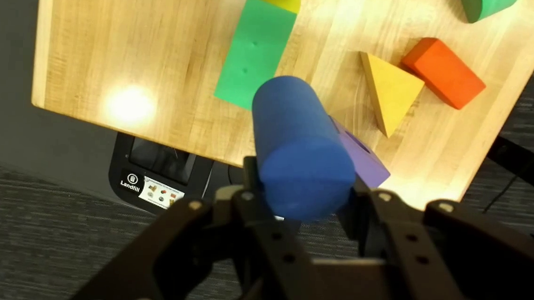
- Compared to 8 centimetres, is the green block at pixel (263, 30) wider? Reply YES or NO.
- NO.
- Longest side of the green block at pixel (263, 30) — how long? Roughly is fine. Write numbers in words.
- Seven centimetres.
- I need to know which of the purple block at pixel (372, 172) and the green block at pixel (263, 30) is farther from the camera.
- The purple block.
